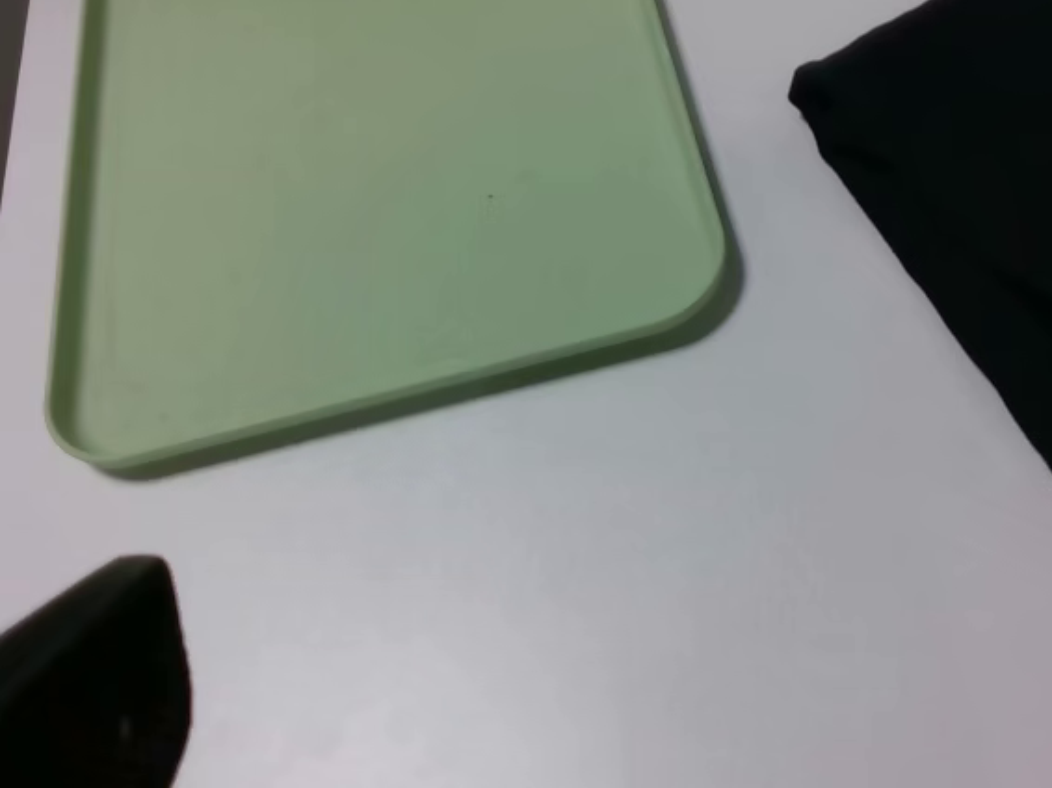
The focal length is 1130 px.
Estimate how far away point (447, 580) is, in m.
0.381
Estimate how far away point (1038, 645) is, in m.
0.340
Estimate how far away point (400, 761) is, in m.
0.354
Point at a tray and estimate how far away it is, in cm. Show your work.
Position in the image: (372, 158)
Edge pixels: (67, 186), (716, 186)
Size in the image = 716 - 67 = 649 px
Real size ≈ 27.7 cm
Distance = focal length · real size / size in the image = 1130 · 27.7 / 649 = 48.2 cm
